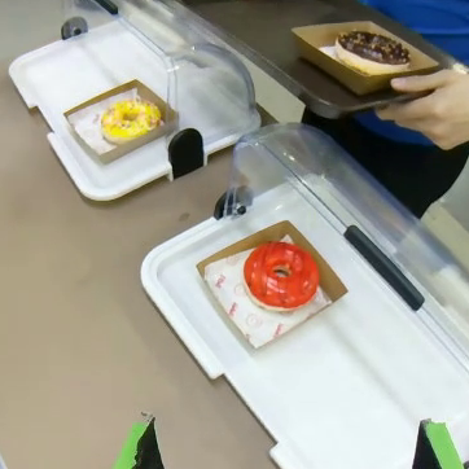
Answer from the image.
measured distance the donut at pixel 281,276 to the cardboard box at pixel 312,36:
284 mm
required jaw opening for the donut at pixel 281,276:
91 mm
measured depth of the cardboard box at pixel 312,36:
459 mm
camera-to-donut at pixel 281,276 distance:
565 mm
